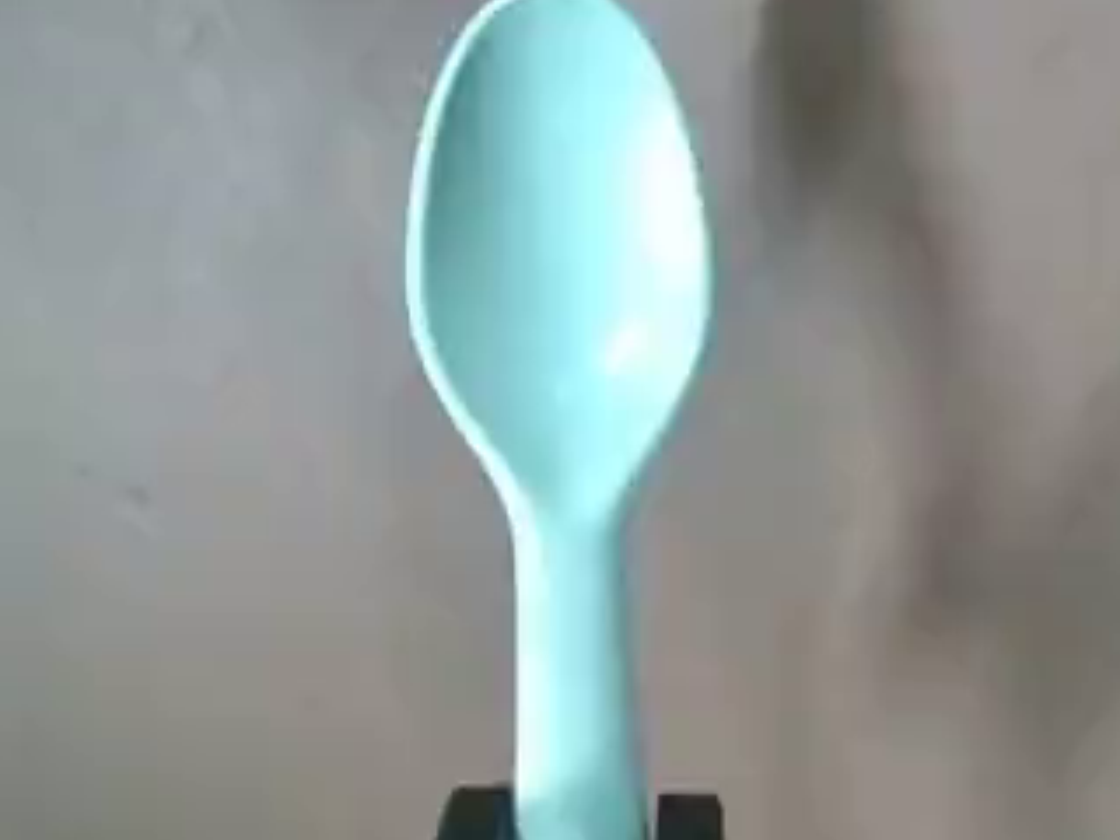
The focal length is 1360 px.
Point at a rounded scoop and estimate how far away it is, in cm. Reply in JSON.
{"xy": [558, 253], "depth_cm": 14.5}
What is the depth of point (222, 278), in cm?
20.5
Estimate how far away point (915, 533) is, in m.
0.18
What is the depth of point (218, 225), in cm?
20.1
